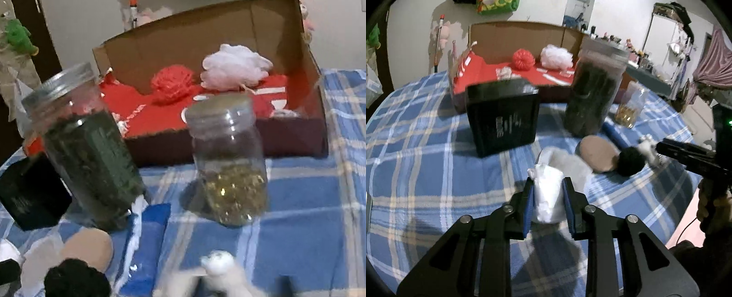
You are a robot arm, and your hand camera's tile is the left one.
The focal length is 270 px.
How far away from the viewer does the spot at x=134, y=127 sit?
~37.9 centimeters.
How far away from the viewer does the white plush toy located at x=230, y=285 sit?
~11.1 centimeters.
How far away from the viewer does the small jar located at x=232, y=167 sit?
~15.3 centimeters.
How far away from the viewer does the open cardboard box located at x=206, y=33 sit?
~42.5 centimeters.
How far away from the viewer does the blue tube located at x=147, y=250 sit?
~16.4 centimeters.
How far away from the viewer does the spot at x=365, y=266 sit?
~10.7 centimeters.
